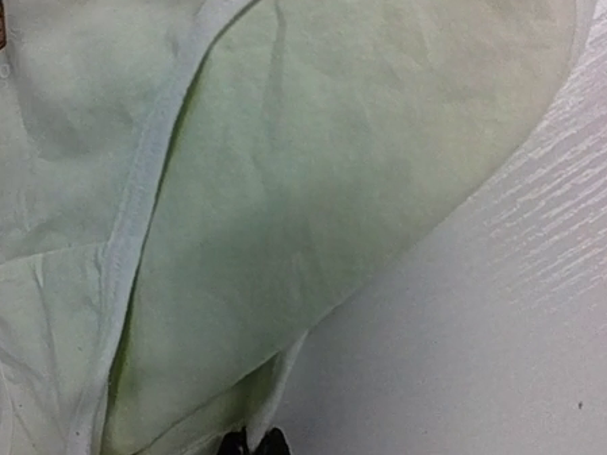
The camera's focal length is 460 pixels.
Question: From the viewpoint of this shot, is the spot at (66, 431) under 0.2 metres away? True or false?
Answer: True.

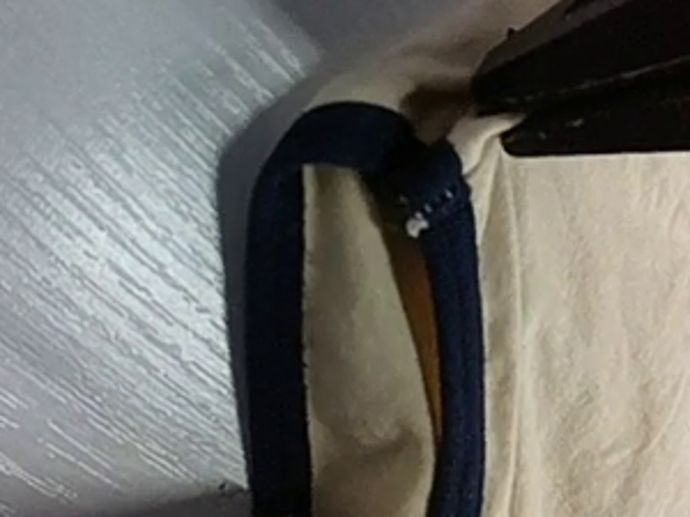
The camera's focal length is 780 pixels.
Question: From the viewpoint of this shot, is the spot at (516, 398) under 0.09 metres away? True or false?
Answer: False.

